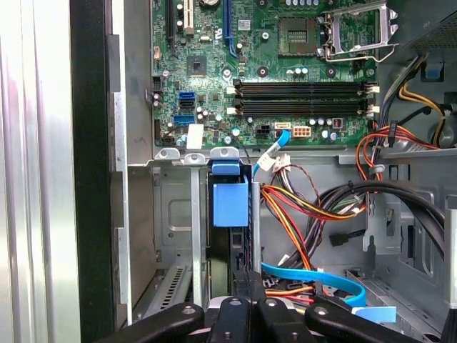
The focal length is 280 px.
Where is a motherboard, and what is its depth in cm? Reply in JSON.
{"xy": [241, 69], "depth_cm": 30.9}
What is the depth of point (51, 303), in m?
0.335
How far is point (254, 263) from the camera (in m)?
0.183
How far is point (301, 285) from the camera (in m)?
0.214
